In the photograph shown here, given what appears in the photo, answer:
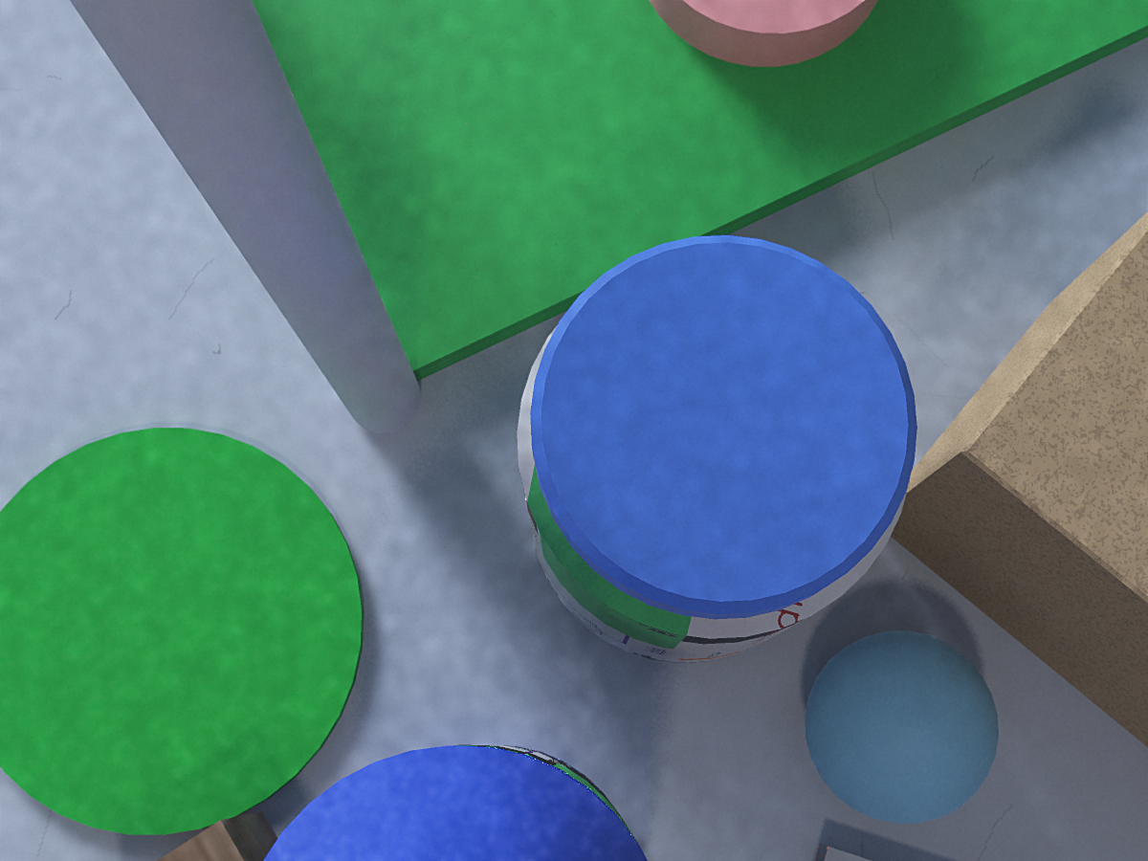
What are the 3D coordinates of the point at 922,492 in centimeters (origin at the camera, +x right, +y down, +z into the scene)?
(7.4, 1.3, 33.5)

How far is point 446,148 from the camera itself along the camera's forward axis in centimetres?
39.3

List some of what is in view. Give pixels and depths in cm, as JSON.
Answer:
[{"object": "coaster", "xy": [170, 630], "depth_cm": 37.7}, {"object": "ball", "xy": [901, 727], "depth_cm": 33.5}]

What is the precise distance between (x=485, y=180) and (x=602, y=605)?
0.138m

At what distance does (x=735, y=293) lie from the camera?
280mm

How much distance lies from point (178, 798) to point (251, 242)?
176 millimetres

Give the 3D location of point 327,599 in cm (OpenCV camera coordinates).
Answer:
(-5.9, 4.1, 37.8)

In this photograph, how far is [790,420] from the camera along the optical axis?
276 millimetres

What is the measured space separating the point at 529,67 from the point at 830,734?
180mm

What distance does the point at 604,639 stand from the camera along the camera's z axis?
37.3 cm

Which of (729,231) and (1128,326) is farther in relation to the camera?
(729,231)

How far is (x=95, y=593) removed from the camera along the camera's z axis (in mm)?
379

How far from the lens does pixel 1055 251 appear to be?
40.0 centimetres

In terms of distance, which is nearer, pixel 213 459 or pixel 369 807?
pixel 369 807

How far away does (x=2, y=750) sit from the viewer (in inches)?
14.63

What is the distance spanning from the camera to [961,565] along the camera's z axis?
1.182 feet

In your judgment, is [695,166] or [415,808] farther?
[695,166]

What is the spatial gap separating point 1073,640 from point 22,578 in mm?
245
